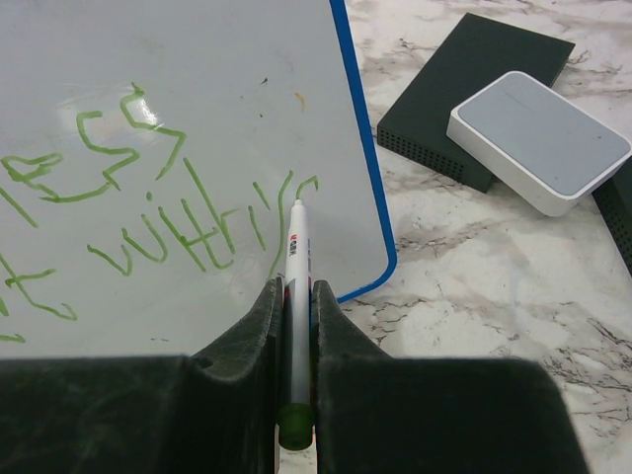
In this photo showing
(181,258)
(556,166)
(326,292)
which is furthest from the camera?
(556,166)

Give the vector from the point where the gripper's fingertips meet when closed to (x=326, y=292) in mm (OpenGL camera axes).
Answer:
(8, 2, 17)

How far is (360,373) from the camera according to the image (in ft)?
0.11

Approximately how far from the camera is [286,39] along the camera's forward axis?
0.16m

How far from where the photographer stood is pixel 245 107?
173 mm

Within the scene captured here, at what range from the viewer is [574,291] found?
10.17 inches

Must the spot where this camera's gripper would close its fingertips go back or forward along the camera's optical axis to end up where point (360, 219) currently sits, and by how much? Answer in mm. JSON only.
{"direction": "forward", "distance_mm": 78}

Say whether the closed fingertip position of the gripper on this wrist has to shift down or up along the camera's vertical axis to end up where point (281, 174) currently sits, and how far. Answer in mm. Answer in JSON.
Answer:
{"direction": "up", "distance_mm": 53}

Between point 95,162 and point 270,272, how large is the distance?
0.349 ft

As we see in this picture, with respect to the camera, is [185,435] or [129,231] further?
[129,231]

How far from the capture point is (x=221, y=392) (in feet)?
0.15

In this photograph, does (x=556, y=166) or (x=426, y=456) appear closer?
(x=426, y=456)

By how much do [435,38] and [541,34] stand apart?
0.314ft

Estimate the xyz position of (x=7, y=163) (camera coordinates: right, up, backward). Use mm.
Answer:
(-124, 31, -152)

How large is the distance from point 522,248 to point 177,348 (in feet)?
0.80

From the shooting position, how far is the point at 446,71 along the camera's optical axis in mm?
329

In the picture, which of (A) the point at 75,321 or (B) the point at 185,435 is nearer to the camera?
(B) the point at 185,435

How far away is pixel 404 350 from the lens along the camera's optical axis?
0.841ft

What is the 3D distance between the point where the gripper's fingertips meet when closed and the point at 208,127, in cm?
8.5

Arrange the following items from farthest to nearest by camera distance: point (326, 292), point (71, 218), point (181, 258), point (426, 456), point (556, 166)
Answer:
point (556, 166) → point (181, 258) → point (71, 218) → point (326, 292) → point (426, 456)

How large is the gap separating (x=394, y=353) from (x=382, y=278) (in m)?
0.05

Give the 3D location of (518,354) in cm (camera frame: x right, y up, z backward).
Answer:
(12.8, -7.3, -24.6)

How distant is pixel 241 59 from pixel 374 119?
0.21 meters

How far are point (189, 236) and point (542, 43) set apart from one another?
33.5cm

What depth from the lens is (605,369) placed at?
235 mm

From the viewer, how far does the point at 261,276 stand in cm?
22.7

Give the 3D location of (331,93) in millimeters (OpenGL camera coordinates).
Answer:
(6, 69, -182)
